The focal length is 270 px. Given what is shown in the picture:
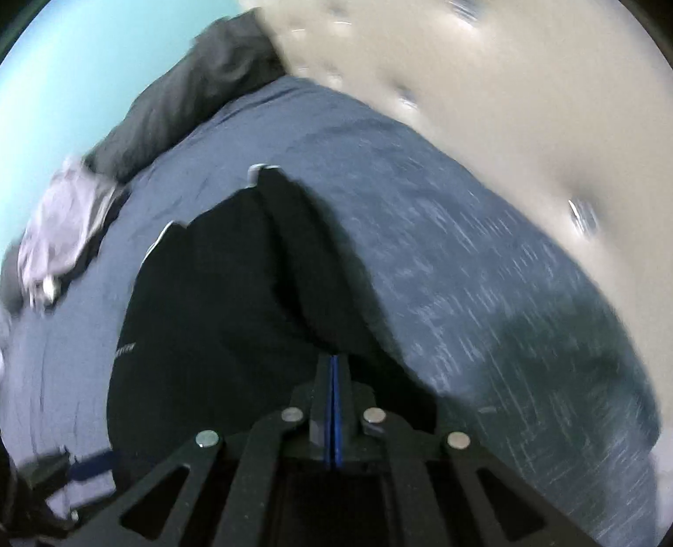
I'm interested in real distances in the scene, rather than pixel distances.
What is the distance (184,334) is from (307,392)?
0.105m

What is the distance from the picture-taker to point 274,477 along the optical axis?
4.9 centimetres

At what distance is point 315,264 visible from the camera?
15.4 cm

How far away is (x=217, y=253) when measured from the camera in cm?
18.0

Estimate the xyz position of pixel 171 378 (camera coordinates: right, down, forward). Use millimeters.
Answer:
(-99, 62, 131)

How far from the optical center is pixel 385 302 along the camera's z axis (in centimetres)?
15.7

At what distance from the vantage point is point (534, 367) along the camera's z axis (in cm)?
10.3

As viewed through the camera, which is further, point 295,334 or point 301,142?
point 301,142

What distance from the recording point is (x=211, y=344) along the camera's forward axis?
139 millimetres

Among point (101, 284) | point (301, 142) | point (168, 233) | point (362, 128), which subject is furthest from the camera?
point (101, 284)

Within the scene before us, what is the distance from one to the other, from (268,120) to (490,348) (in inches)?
19.89

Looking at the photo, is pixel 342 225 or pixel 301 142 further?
pixel 301 142

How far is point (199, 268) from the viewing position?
0.180m

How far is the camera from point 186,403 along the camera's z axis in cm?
11.9

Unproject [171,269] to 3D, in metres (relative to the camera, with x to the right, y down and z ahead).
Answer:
(-0.140, -0.006, 0.198)

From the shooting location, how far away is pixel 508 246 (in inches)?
5.64

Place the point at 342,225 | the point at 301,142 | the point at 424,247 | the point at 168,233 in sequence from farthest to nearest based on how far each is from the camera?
the point at 301,142
the point at 168,233
the point at 342,225
the point at 424,247

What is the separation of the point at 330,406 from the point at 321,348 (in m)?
0.043

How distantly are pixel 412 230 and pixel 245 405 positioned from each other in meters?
0.149

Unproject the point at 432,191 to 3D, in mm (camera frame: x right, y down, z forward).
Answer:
(73, -64, 191)

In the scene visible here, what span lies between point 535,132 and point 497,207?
0.207ft

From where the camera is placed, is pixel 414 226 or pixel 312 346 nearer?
pixel 312 346
